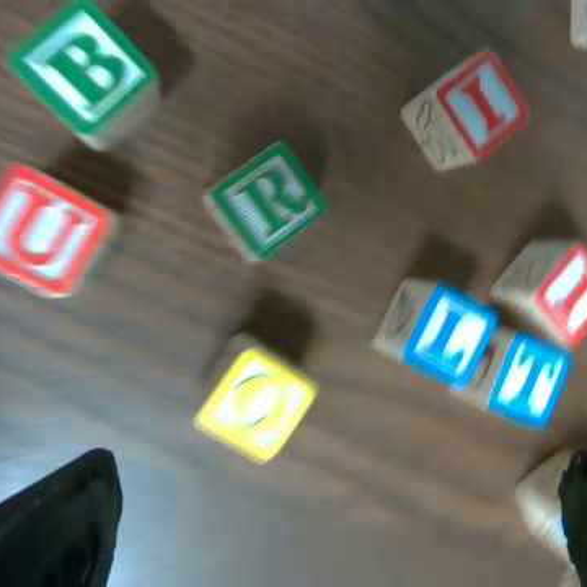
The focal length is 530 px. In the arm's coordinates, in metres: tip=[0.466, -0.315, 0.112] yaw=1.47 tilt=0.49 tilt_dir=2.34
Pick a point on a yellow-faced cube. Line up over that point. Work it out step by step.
Yellow-faced cube: pixel (255, 408)
Spot straight below the gripper: (250, 376)
Gap right in the picture ≈ 0.002 m
Gap up in the picture ≈ -0.011 m
Picture right, in the arm's axes = (cos(yaw), sin(yaw)) = (cos(1.47), sin(1.47)) = (0.101, 0.995)
Picture up, in the arm's axes = (-sin(yaw), cos(yaw)) = (-0.995, 0.101)
Move = gap right × picture right + gap up × picture up = 0.002 × (0.101, 0.995) + (-0.011) × (-0.995, 0.101) = (0.011, 0.001) m
Goal = tip + move = (0.466, -0.315) + (0.011, 0.001) = (0.477, -0.314) m
Distance to move = √(0.011² + 0.001²) = 0.011 m
Lined up before moving (within 0.02 m)? 0.011 < 0.02, so yes
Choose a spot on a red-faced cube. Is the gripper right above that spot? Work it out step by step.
Red-faced cube: pixel (36, 237)
Spot straight below the gripper: (250, 376)
Gap right in the picture ≈ -0.061 m
Gap up in the picture ≈ 0.045 m
Picture right, in the arm's axes = (cos(yaw), sin(yaw)) = (cos(1.47), sin(1.47)) = (0.101, 0.995)
Picture up, in the arm's axes = (-sin(yaw), cos(yaw)) = (-0.995, 0.101)
Move = gap right × picture right + gap up × picture up = -0.061 × (0.101, 0.995) + 0.045 × (-0.995, 0.101) = (-0.051, -0.056) m
Goal = tip + move = (0.466, -0.315) + (-0.051, -0.056) = (0.415, -0.371) m
Distance to move = √((-0.051)² + (-0.056)²) = 0.076 m
Lined up (within 0.02 m)? 0.076 ≥ 0.02, so no
